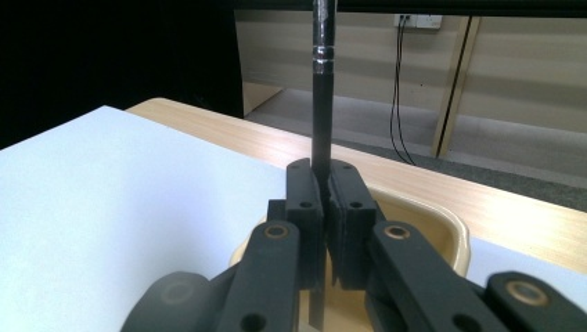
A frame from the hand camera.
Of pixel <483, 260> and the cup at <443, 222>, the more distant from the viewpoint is pixel <483, 260>.
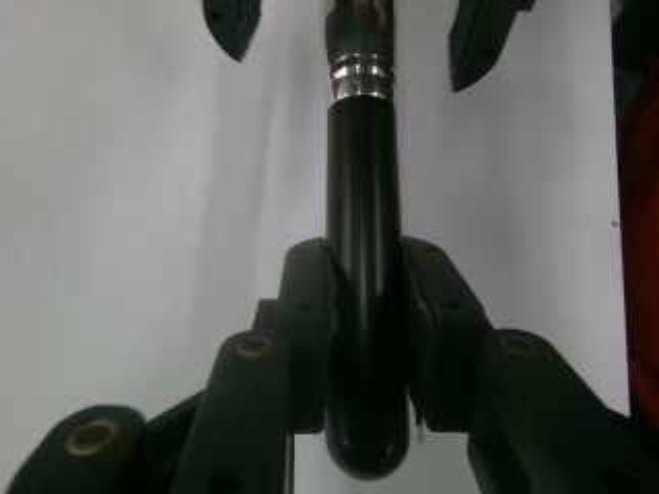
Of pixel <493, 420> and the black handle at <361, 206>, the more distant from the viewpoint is the black handle at <361, 206>.
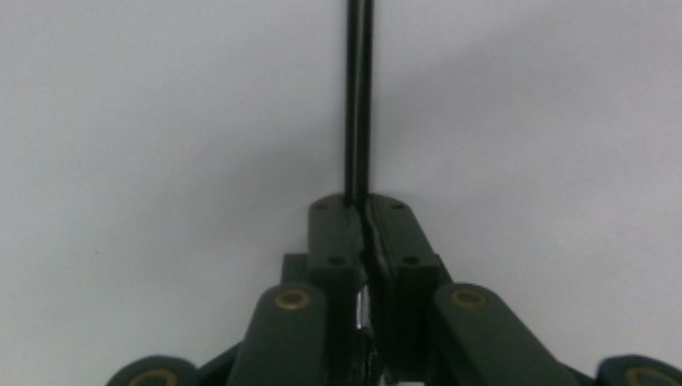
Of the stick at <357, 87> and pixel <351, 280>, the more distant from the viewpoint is the stick at <357, 87>.
